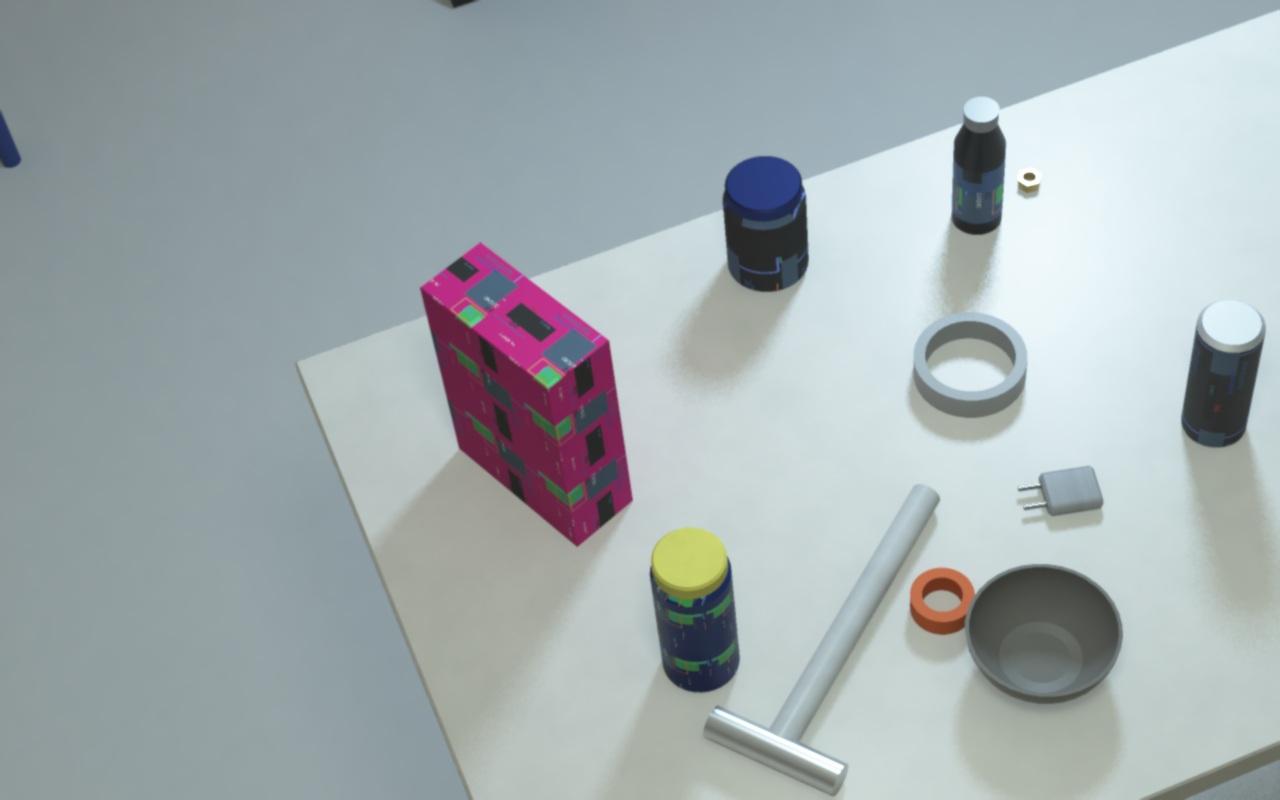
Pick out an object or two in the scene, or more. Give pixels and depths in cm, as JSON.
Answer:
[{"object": "jar", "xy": [765, 224], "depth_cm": 198.4}, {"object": "bowl", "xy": [1043, 633], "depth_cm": 181.6}]

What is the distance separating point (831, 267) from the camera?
6.786ft

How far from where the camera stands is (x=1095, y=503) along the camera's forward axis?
1878mm

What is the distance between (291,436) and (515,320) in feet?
4.205

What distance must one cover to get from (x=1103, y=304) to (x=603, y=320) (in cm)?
43.5

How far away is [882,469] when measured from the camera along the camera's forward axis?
1930 mm

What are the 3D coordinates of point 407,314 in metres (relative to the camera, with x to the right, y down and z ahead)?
(-0.311, -0.114, 3.120)

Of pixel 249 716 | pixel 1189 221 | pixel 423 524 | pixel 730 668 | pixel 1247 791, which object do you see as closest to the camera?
pixel 730 668

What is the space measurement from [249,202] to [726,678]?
166.5cm

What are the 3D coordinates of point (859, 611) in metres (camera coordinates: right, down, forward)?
(0.171, 0.165, 1.819)

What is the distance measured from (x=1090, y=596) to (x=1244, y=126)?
559 mm

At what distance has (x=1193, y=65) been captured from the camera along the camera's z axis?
218.3 cm

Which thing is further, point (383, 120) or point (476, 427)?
point (383, 120)

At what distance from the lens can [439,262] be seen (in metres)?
3.173

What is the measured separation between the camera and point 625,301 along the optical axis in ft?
6.773

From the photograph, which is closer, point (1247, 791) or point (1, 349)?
point (1247, 791)

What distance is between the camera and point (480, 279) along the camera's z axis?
5.944ft

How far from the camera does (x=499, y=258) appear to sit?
1823mm
